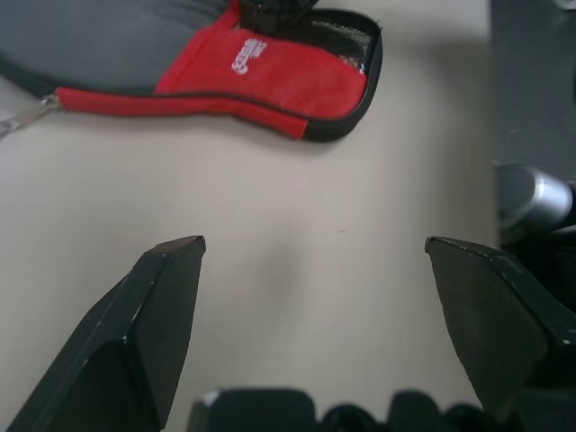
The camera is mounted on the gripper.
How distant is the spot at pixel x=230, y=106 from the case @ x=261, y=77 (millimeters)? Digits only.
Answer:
25
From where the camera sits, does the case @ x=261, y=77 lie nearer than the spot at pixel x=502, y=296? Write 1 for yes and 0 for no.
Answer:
0
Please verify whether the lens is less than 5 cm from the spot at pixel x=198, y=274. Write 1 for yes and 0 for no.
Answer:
0
